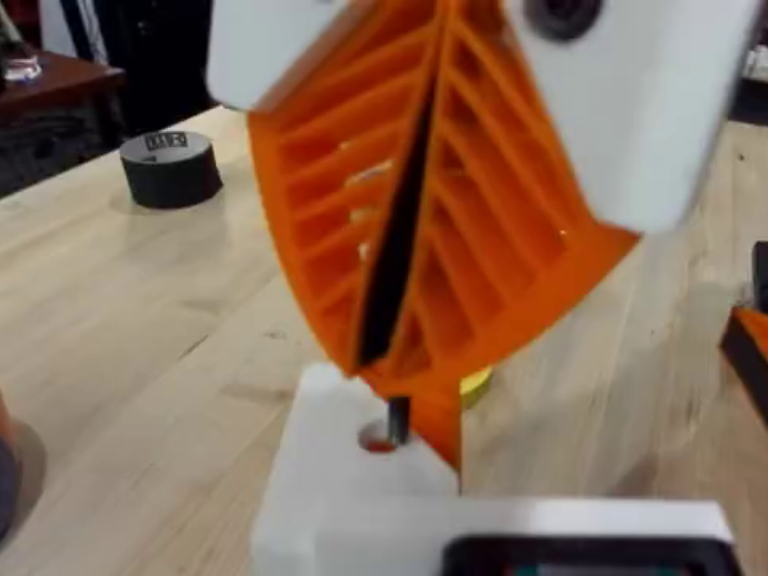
Which is the far one, the screw or the black tape roll?
the black tape roll
The white holder — depth? Measure in meters.
0.113 metres
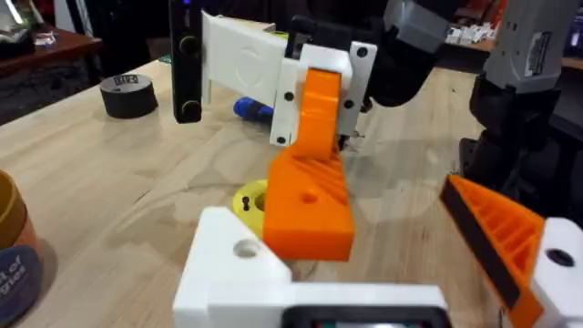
Which is the far one, the holder or the tape roll?
the tape roll
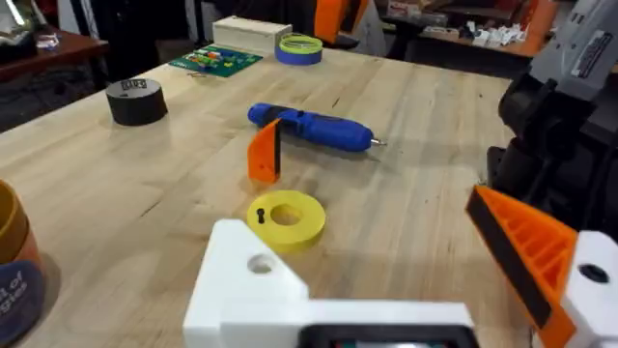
Which is the far one, the black tape roll or the bare holder?
the black tape roll
